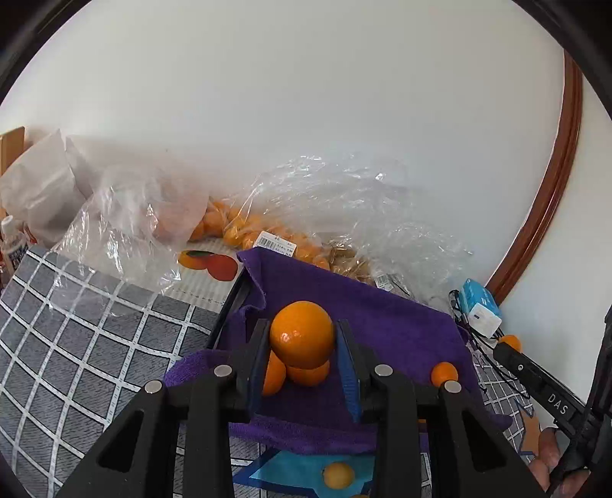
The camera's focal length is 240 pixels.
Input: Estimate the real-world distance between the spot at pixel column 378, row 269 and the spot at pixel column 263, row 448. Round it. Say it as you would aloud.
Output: Twenty-nine centimetres
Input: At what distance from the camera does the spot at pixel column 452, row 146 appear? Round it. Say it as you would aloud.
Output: Thirty-five centimetres
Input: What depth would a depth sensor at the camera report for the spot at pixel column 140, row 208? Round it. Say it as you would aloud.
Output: Twenty-three centimetres
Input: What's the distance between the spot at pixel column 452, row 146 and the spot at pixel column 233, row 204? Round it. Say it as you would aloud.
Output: Forty-two centimetres
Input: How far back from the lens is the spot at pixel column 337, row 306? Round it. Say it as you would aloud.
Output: Thirty-one centimetres
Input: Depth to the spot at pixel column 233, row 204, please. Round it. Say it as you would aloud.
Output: Thirty-three centimetres
